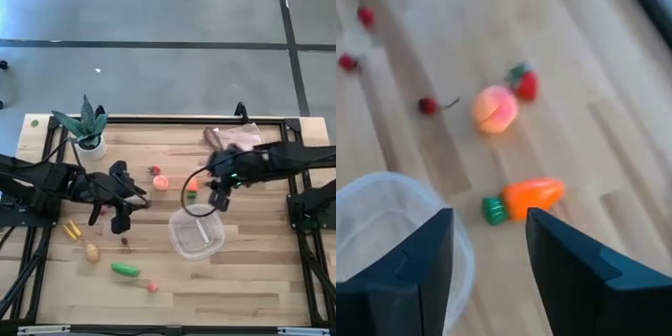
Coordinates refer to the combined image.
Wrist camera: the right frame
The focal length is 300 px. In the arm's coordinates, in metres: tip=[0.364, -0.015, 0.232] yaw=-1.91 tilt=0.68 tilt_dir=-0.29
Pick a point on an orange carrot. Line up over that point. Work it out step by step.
Orange carrot: at (526, 198)
Where the gripper would land: (481, 255)
Error right in the picture ≈ 0.046 m
Error up in the picture ≈ 0.058 m
Picture right, in the arm's axes = (cos(yaw), sin(yaw)) = (cos(-1.91), sin(-1.91)) = (-0.333, -0.943)
Picture up, in the arm's axes = (-sin(yaw), cos(yaw)) = (0.943, -0.333)
Move = error right × picture right + error up × picture up = 0.046 × (-0.333, -0.943) + 0.058 × (0.943, -0.333) = (0.039, -0.063) m
Goal = tip + move = (0.364, -0.015) + (0.039, -0.063) = (0.403, -0.078) m
Distance to move = √(0.039² + (-0.063)²) = 0.074 m
Already lined up (within 0.02 m)? 0.074 ≥ 0.02, so no
